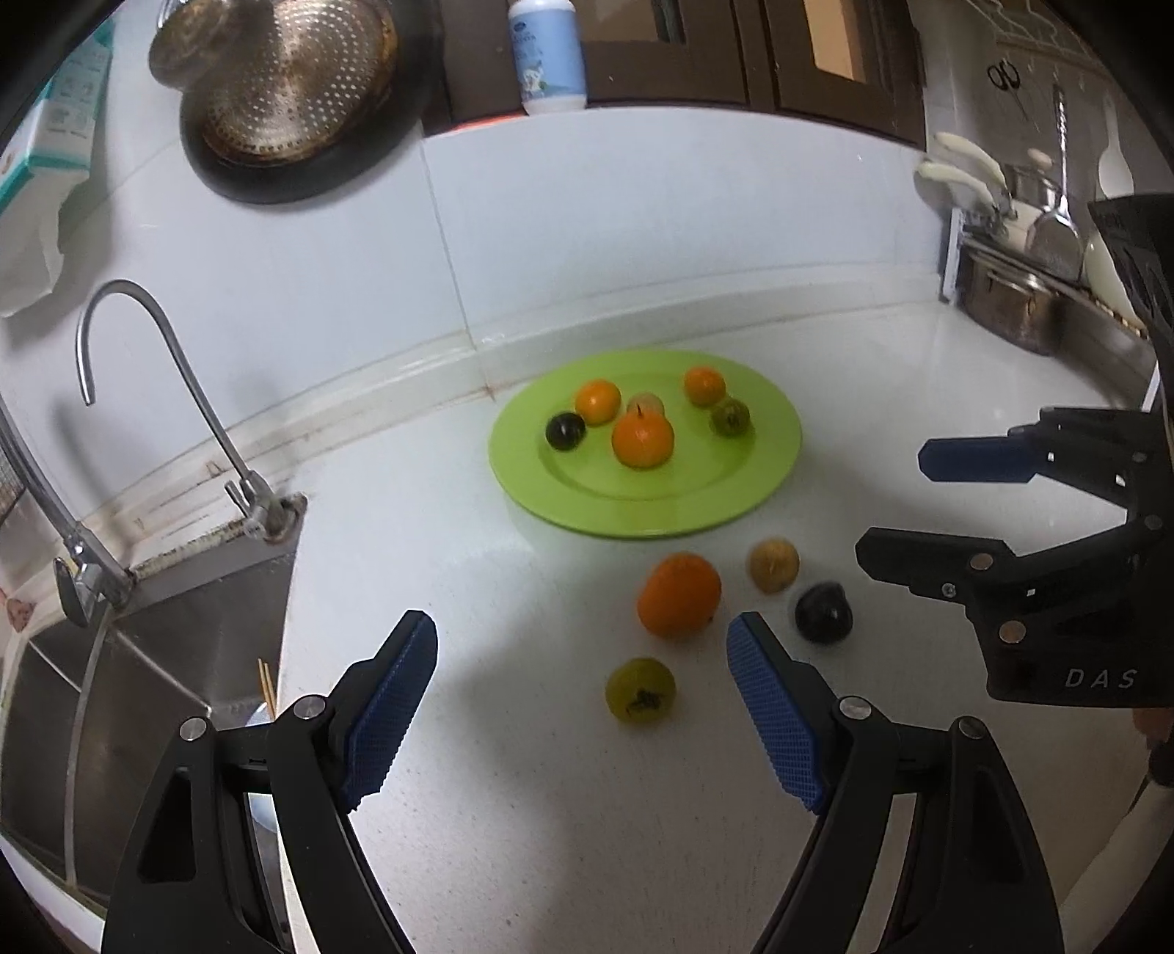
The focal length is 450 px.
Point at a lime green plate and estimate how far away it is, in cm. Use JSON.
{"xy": [711, 478], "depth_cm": 27.7}
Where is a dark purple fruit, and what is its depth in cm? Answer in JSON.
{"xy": [821, 610], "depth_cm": 17.8}
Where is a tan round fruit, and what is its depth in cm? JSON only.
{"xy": [772, 564], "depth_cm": 20.4}
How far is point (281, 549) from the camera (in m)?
0.309
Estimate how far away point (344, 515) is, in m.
0.315
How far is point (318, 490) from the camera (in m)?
0.346
